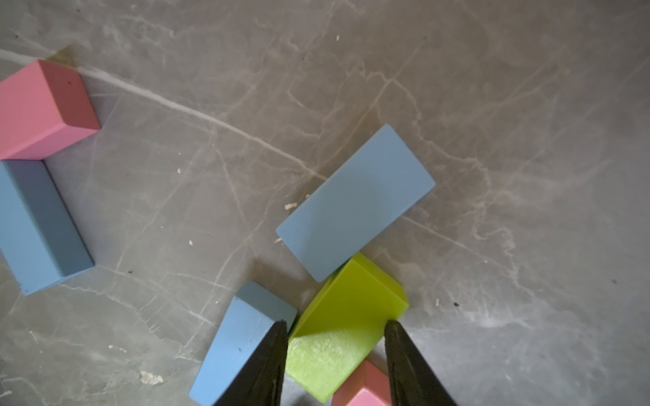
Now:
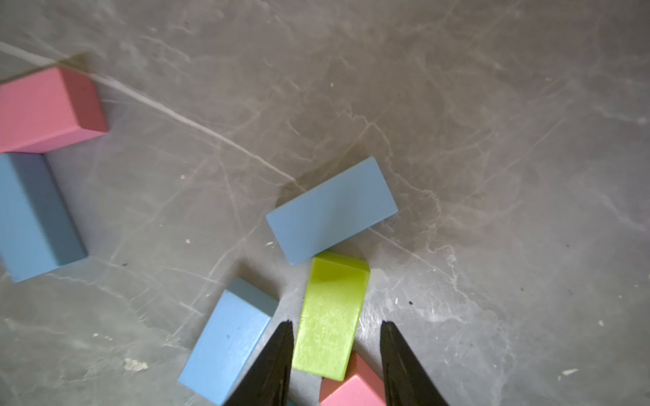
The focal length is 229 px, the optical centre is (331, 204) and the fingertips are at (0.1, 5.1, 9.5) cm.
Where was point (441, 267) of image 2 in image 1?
[496, 257]
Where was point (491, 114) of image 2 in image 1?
[556, 45]
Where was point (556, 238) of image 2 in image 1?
out of view
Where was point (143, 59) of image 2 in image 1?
[127, 42]
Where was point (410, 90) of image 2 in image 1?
[439, 28]
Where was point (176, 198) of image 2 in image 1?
[175, 195]
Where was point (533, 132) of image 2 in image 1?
[623, 62]
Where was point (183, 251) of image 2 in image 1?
[188, 254]
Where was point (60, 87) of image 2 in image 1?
[43, 83]
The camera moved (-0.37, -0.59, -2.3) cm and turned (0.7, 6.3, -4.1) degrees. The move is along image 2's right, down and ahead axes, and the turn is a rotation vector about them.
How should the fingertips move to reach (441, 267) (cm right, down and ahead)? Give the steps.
Same point in image 1: (496, 257)
Lens distortion: small
Without the rotation = (496, 257) rotated by (-0.7, -6.3, 4.1) degrees = (457, 266)
Parallax in x = 457 - 441 = 16 px
Pixels from centre = 457 - 331 = 126 px
Depth = (focal length * move right - pixels from centre * move ahead) / parallax = (229 * (-0.37) - 126 * (-2.3)) / 16 = (-84.73 - (-289.8)) / 16 = 205.07 / 16 = 12.8 cm
Right of the camera ≈ 6.2 cm
Down from the camera ≈ 3.3 cm
Offset = (right, down, depth) - fingertips = (6.2, 3.3, 12.8) - (0.1, 5.1, 9.5) = (6.1, -1.8, 3.3) cm
Between the fingers? no
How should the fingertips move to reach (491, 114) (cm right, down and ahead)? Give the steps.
Same point in image 1: (556, 45)
Lens distortion: small
Without the rotation = (556, 45) rotated by (-0.7, -6.3, 4.1) degrees = (519, 78)
Parallax in y = 78 - 114 = -36 px
Pixels from centre = 78 - 204 = -126 px
Depth = (focal length * move down - pixels from centre * move ahead) / parallax = (229 * (-0.59) - (-126) * (-2.3)) / (-36) = (-135.11 - 289.8) / (-36) = -424.91 / (-36) = 11.8 cm
Right of the camera ≈ 8.2 cm
Down from the camera ≈ -4.3 cm
Offset = (right, down, depth) - fingertips = (8.2, -4.3, 11.8) - (0.1, 5.1, 9.5) = (8.1, -9.4, 2.3) cm
Between the fingers? no
